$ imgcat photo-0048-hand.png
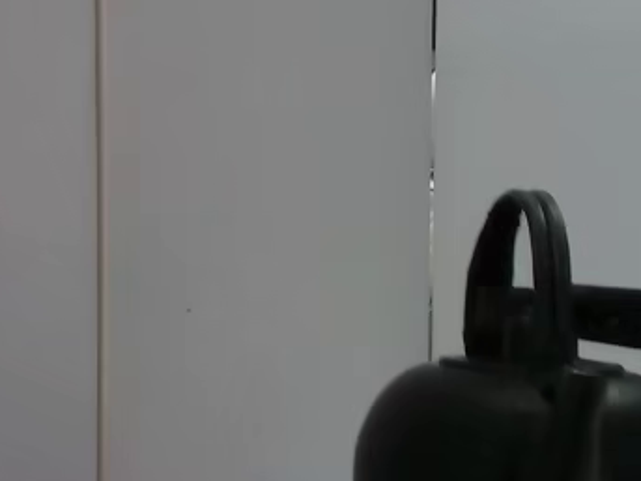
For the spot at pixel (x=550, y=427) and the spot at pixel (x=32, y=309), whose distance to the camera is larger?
the spot at pixel (x=32, y=309)
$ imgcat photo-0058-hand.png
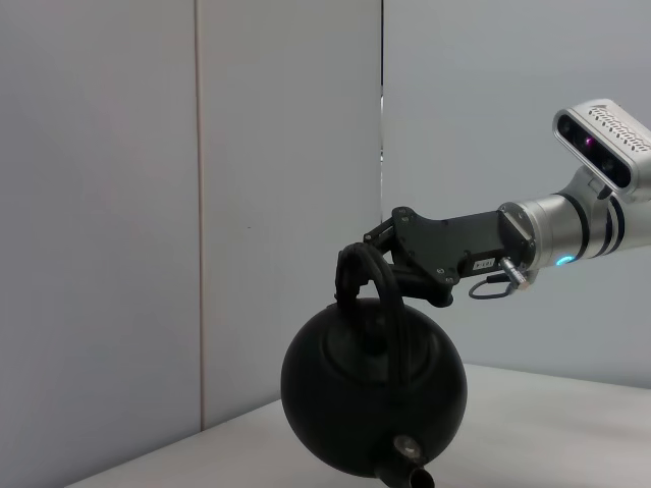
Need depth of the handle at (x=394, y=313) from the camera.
13.8 in
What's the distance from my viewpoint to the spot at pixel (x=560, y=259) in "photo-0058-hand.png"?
19.4 in
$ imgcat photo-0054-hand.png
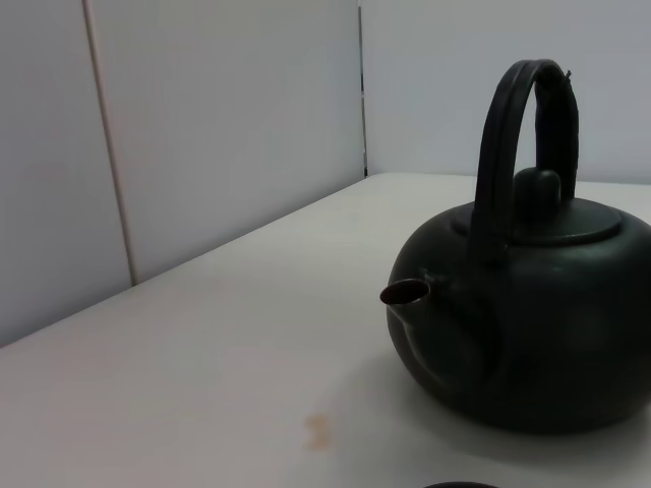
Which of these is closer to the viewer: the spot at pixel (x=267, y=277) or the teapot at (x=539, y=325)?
the teapot at (x=539, y=325)
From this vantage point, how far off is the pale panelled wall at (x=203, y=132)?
21.1 in
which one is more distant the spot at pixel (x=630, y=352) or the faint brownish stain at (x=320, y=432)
the faint brownish stain at (x=320, y=432)
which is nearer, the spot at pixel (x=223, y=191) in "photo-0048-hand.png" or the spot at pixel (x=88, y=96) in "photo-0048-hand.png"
the spot at pixel (x=88, y=96) in "photo-0048-hand.png"
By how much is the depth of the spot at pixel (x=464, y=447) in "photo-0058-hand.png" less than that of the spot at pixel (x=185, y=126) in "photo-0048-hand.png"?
4.2 in
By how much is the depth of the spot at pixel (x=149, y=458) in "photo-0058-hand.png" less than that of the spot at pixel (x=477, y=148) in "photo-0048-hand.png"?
14.3 in
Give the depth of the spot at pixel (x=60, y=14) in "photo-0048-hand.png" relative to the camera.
24.3 in
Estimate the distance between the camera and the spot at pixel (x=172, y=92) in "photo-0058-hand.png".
23.6 in
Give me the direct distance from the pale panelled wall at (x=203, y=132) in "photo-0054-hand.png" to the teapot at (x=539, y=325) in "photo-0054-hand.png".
14.6 in
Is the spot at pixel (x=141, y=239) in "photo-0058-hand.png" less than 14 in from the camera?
nope
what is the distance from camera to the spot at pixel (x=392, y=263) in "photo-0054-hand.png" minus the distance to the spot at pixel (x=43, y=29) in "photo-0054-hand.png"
3.5 in
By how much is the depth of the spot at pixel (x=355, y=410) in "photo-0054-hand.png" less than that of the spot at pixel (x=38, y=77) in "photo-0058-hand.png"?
7.3 in
